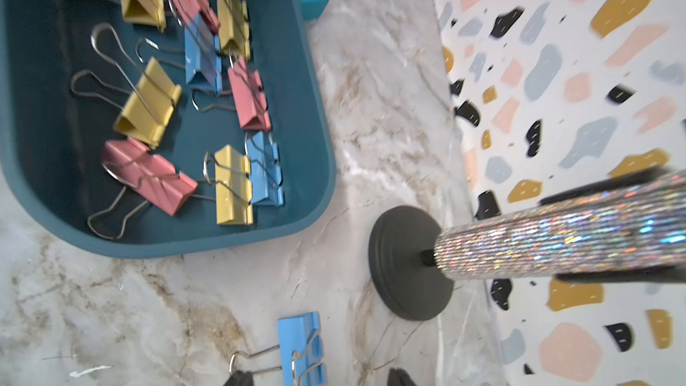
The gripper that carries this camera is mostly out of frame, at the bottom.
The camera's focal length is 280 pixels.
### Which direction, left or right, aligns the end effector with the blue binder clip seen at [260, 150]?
Left

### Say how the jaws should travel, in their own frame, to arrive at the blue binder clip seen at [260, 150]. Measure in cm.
4.6 centimetres left, 3.9 centimetres up, 14.7 centimetres forward

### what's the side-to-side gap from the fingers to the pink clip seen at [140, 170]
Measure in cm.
11.2 centimetres left

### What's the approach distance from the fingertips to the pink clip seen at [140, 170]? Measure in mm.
~106 millimetres

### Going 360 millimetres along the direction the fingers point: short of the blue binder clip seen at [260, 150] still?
No

